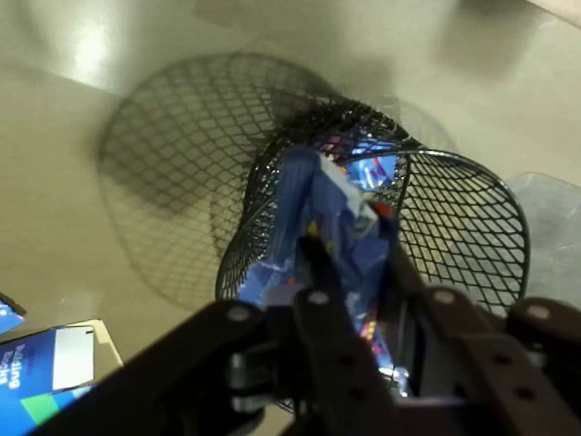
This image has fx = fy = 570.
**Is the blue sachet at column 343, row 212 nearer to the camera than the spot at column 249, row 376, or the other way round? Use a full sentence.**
Comparing the spot at column 249, row 376 with the blue sachet at column 343, row 212, the nearer to the camera is the spot at column 249, row 376.

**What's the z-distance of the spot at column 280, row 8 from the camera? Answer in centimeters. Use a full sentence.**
Seen from the camera, the spot at column 280, row 8 lies at a depth of 32.8 cm.

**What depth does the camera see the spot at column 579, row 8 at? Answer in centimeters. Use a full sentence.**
The camera sees the spot at column 579, row 8 at a depth of 122.0 cm.

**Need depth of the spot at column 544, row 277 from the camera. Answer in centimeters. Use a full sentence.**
Seen from the camera, the spot at column 544, row 277 lies at a depth of 55.5 cm.

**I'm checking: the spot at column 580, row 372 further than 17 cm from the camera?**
nope

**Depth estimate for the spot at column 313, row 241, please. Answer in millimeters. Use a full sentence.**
The z-distance from the camera to the spot at column 313, row 241 is 166 mm.

